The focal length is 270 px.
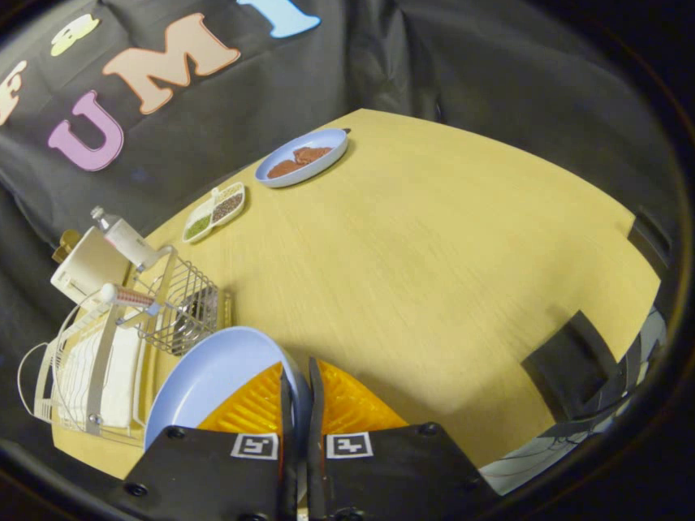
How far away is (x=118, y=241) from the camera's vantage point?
38.1cm

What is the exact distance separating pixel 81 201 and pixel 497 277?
1143 mm

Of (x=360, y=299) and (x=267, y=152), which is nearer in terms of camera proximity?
(x=360, y=299)

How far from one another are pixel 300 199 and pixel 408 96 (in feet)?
1.85

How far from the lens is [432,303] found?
8.03 inches

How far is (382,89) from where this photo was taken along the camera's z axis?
61.6 cm

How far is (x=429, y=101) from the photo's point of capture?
0.65 m

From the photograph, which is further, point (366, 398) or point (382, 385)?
point (382, 385)

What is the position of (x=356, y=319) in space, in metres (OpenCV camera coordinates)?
(0.009, 0.057, 0.221)

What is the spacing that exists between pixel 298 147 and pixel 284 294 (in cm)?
39.2

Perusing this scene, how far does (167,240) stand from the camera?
0.51 m

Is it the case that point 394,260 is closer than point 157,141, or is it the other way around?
point 394,260

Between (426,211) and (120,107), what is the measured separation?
2.899 feet

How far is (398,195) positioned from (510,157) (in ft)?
0.56

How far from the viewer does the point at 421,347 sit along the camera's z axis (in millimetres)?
183

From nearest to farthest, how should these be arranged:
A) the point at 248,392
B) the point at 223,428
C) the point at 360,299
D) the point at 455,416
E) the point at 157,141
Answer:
the point at 223,428 < the point at 248,392 < the point at 455,416 < the point at 360,299 < the point at 157,141

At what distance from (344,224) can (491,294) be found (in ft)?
0.61

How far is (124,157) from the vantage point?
54.6 cm

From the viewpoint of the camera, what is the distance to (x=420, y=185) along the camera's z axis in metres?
0.30

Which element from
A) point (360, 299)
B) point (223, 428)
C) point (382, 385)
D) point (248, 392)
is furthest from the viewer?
point (360, 299)

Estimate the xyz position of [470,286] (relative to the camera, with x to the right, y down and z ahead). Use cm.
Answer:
(10.1, 2.3, 20.0)

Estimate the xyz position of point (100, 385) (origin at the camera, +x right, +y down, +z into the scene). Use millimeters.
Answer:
(-243, 154, 148)

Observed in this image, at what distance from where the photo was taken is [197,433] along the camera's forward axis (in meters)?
0.06
